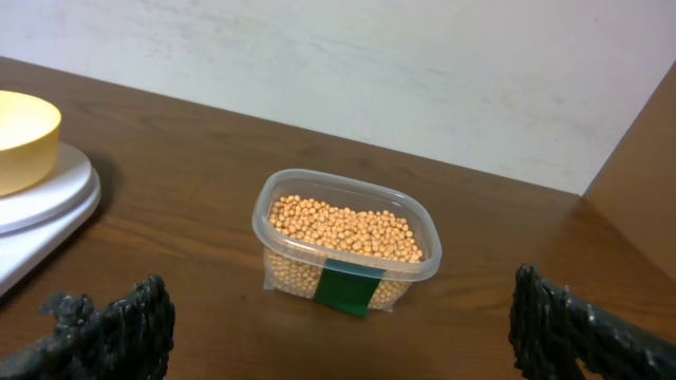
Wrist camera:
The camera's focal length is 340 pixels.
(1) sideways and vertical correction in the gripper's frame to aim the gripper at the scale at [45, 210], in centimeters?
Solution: 22.5 centimeters left and 5.4 centimeters down
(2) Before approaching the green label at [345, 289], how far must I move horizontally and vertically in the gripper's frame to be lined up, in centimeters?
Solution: 0.8 centimeters right and 11.9 centimeters down
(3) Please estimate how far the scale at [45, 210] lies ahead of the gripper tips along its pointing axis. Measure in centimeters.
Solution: approx. 15.9 centimeters
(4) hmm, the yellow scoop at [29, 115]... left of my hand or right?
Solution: left
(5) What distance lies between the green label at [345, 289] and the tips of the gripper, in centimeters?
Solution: approx. 18.9 centimeters
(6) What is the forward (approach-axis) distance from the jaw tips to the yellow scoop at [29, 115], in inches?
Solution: approx. 9.1 inches
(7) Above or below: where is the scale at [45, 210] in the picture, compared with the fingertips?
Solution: above
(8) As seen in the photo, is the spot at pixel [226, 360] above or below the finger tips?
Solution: below
